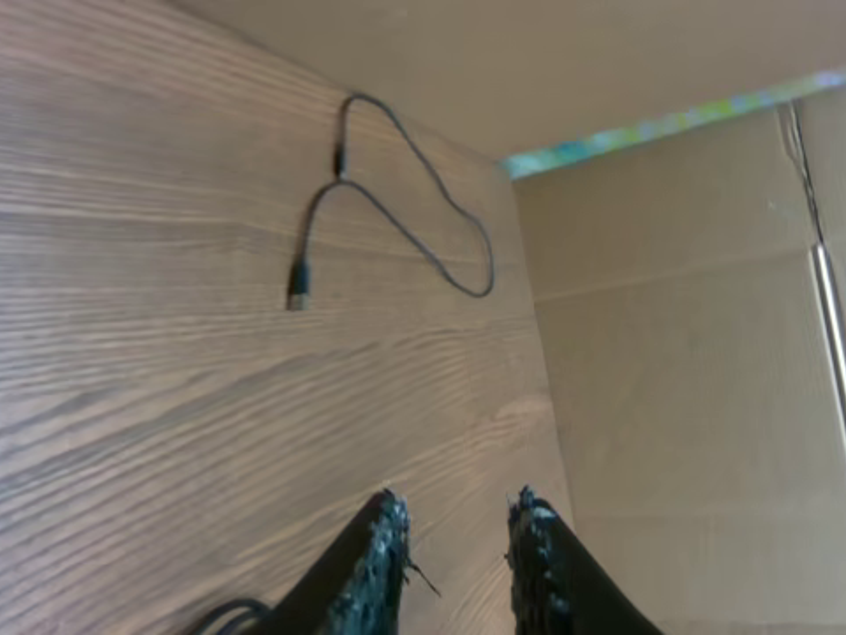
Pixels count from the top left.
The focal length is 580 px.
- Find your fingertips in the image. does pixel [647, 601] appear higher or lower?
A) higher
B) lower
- B
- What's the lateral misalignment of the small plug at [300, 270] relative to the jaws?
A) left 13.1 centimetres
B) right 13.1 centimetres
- A
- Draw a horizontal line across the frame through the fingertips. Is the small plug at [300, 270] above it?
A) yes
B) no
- A
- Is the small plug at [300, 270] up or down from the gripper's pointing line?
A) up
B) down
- B
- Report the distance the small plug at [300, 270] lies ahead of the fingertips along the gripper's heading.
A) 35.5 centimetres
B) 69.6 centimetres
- A
